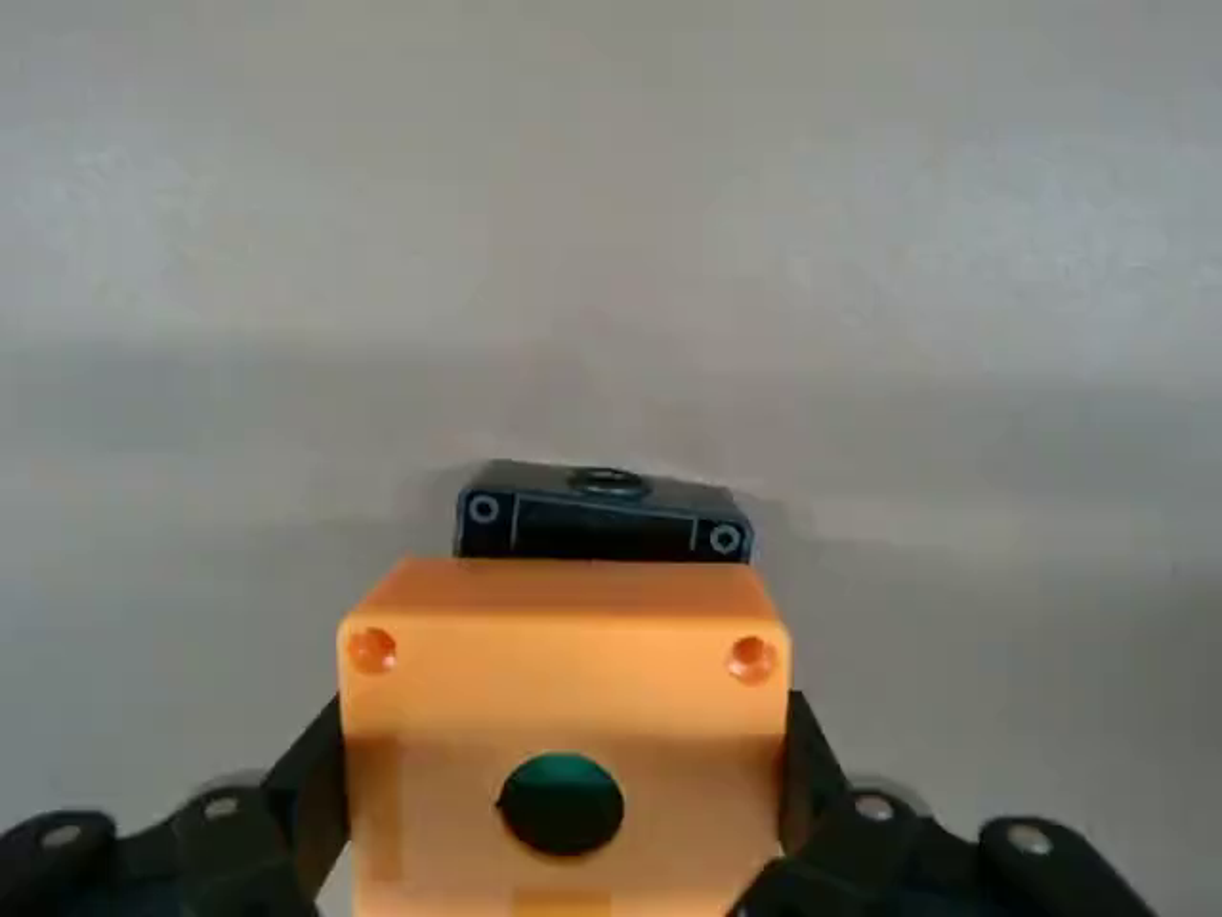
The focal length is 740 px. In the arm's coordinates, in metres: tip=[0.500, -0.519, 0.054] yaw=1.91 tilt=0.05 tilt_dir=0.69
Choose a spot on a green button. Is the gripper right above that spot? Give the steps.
Green button: at (564, 799)
Spot straight below the gripper: (575, 709)
Gap right in the picture ~ -0.001 m
Gap up in the picture ~ -0.002 m
Picture right, in the arm's axes = (cos(yaw), sin(yaw)) = (cos(1.91), sin(1.91)) = (-0.333, 0.943)
Picture up, in the arm's axes = (-sin(yaw), cos(yaw)) = (-0.943, -0.333)
Move = gap right * picture right + gap up * picture up = -0.001 * (-0.333, 0.943) + (-0.002) * (-0.943, -0.333) = (0.002, 0.000) m
Target = tip + move = (0.500, -0.519) + (0.002, 0.000) = (0.502, -0.519) m
Length of the move = sqrt(0.002**2 + 0.000**2) = 0.002 m
Lined up (within 0.02 m)? 0.002 < 0.02, so yes
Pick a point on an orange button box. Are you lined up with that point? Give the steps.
Orange button box: at (564, 640)
Spot straight below the gripper: (575, 709)
Gap right in the picture ~ 0.000 m
Gap up in the picture ~ 0.028 m
Picture right, in the arm's axes = (cos(yaw), sin(yaw)) = (cos(1.91), sin(1.91)) = (-0.333, 0.943)
Picture up, in the arm's axes = (-sin(yaw), cos(yaw)) = (-0.943, -0.333)
Move = gap right * picture right + gap up * picture up = 0.000 * (-0.333, 0.943) + 0.028 * (-0.943, -0.333) = (-0.026, -0.009) m
Target = tip + move = (0.500, -0.519) + (-0.026, -0.009) = (0.474, -0.528) m
Length of the move = sqrt((-0.026)**2 + (-0.009)**2) = 0.028 m
Lined up (within 0.02 m)? 0.028 >= 0.02, so no
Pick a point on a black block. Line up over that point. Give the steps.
Black block: at (602, 518)
Spot straight below the gripper: (575, 709)
Gap right in the picture ~ 0.006 m
Gap up in the picture ~ 0.035 m
Picture right, in the arm's axes = (cos(yaw), sin(yaw)) = (cos(1.91), sin(1.91)) = (-0.333, 0.943)
Picture up, in the arm's axes = (-sin(yaw), cos(yaw)) = (-0.943, -0.333)
Move = gap right * picture right + gap up * picture up = 0.006 * (-0.333, 0.943) + 0.035 * (-0.943, -0.333) = (-0.035, -0.006) m
Target = tip + move = (0.500, -0.519) + (-0.035, -0.006) = (0.465, -0.525) m
Length of the move = sqrt((-0.035)**2 + (-0.006)**2) = 0.036 m
Lined up before moving (within 0.02 m)? 0.036 >= 0.02, so no
